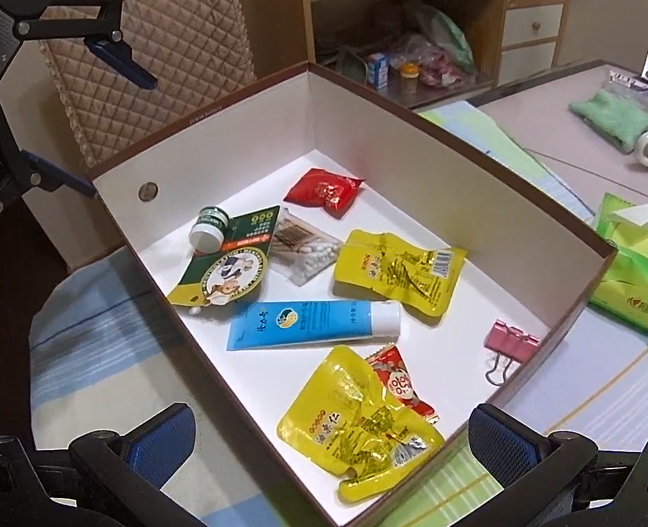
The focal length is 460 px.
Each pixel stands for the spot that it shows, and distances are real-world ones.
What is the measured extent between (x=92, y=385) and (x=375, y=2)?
1330 mm

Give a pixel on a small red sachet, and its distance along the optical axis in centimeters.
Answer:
[400,383], 32.2 centimeters

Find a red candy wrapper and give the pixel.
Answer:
[325, 189]

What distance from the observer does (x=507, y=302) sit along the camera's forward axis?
37.6 centimetres

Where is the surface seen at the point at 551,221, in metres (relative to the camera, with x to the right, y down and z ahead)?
(0.163, -0.032, 0.300)

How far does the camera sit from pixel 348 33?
1.245m

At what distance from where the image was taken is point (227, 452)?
31.3 cm

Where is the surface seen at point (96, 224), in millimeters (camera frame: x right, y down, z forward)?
(-701, -130, 1292)

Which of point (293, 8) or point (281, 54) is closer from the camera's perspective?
point (293, 8)

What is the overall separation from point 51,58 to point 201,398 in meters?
0.753

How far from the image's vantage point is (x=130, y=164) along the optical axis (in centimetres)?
37.6

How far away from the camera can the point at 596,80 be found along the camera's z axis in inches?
25.32

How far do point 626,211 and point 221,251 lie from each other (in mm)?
367

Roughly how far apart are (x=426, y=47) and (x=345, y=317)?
1.031m

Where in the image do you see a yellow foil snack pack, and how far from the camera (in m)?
(400, 269), 0.387 m

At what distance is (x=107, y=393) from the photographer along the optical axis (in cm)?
34.9

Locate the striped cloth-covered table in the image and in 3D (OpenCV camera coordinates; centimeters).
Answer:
[636, 396], at (26.4, 10.6, 30.9)

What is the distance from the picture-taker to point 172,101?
36.49 inches

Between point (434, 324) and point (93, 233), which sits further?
point (93, 233)

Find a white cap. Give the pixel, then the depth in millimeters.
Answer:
[387,319], 348 millimeters

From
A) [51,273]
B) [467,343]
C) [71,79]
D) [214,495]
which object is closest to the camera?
[214,495]

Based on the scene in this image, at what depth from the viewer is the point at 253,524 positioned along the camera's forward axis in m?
0.278

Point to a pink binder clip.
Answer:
(510, 343)
